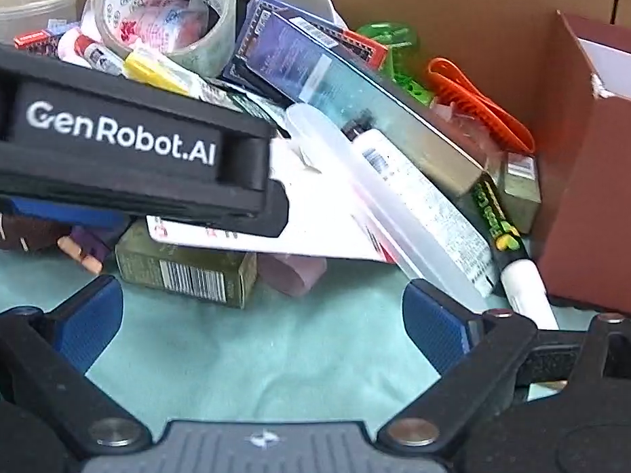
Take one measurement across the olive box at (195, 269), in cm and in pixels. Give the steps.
Real size ≈ 6.0 cm
Endpoints: (115, 245), (253, 287)
Size in the image = sqrt((253 - 115)^2 + (287 - 245)^2) = 144 px
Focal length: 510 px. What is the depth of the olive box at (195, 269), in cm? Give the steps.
Distance from the camera = focal length * real size / size in the image = 510 * 6.0 / 144 = 21.2 cm
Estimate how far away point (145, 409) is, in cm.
15.6
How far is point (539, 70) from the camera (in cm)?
31.0
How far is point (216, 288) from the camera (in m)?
0.199
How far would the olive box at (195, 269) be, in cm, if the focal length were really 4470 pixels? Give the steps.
Distance from the camera = focal length * real size / size in the image = 4470 * 6.0 / 144 = 186.2 cm
